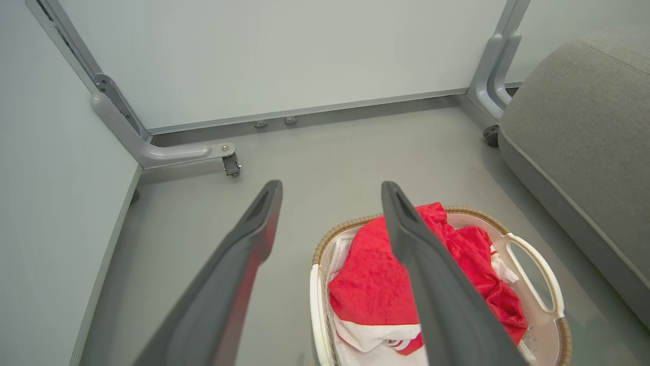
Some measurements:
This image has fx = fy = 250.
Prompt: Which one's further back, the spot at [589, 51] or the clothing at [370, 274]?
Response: spot at [589, 51]

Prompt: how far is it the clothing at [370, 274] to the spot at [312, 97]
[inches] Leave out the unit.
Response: 19.3

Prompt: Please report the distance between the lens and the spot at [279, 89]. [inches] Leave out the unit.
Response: 24.9

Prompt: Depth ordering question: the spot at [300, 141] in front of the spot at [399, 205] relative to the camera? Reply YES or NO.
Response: NO.

